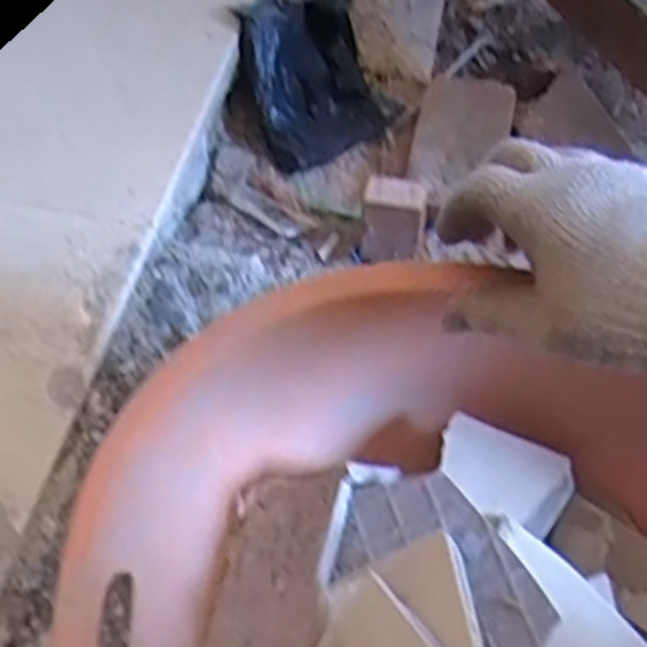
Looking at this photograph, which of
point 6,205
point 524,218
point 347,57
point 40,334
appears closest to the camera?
point 524,218

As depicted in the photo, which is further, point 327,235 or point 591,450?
point 327,235

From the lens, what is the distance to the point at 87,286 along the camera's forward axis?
69.3 cm

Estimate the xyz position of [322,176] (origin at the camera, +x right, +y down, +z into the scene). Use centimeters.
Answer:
(-0.1, -14.4, 87.8)

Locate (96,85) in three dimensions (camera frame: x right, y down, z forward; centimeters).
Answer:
(-20.2, -21.3, 81.4)

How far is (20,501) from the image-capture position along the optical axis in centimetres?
59.4

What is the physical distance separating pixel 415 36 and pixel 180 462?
647 millimetres

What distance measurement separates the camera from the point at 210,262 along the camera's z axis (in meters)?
0.724

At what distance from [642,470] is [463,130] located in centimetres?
42.8

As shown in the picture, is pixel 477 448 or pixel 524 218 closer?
pixel 524 218

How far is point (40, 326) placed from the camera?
0.668 m

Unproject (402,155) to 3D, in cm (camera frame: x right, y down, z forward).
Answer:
(7.6, -16.1, 85.6)

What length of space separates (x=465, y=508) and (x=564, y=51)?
657mm

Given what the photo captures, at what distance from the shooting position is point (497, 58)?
996 millimetres

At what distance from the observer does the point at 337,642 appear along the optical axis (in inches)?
18.60

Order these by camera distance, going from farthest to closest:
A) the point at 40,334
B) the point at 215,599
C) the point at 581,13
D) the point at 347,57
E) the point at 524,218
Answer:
the point at 347,57
the point at 581,13
the point at 40,334
the point at 215,599
the point at 524,218

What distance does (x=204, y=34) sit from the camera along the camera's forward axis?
0.867 metres

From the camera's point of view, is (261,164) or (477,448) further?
(261,164)

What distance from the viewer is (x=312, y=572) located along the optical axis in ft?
1.656

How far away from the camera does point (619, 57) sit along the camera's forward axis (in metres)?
0.808

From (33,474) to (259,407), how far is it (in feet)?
0.566

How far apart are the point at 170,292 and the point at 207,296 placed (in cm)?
2.9

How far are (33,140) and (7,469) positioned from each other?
0.306 meters
